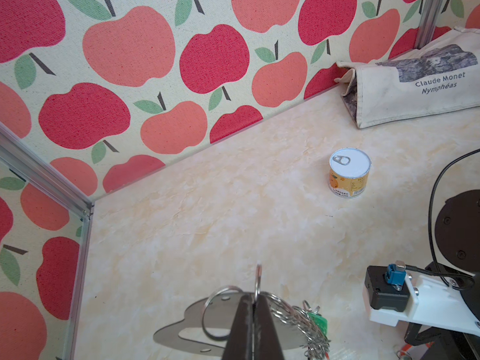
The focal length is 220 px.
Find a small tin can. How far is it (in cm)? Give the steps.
Location: (349, 162)
Edge pixels: (349, 197), (350, 148)
Apparent size = sqrt((350 - 349)**2 + (197 - 148)**2) = 49 px
Physical size ~ 9.4 cm
Distance = focal length * physical size / apparent size = 220 * 9.4 / 49 = 42.2 cm
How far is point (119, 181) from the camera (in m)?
0.656
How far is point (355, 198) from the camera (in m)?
0.447
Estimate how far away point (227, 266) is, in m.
0.417
